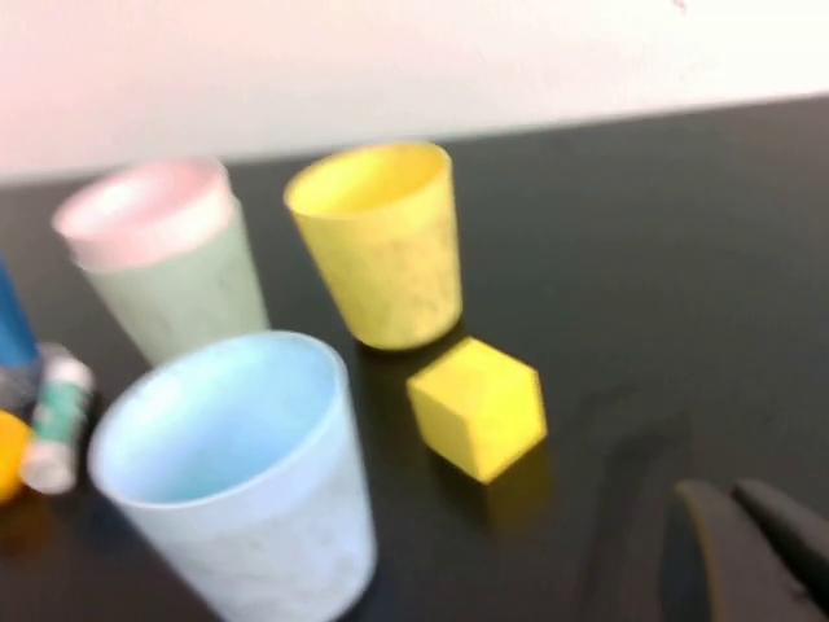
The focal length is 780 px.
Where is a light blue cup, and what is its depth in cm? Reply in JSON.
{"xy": [226, 454], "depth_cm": 27.1}
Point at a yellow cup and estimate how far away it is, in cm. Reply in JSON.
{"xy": [378, 285], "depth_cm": 35.5}
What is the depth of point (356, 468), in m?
0.247
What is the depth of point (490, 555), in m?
0.271
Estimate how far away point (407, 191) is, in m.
0.391
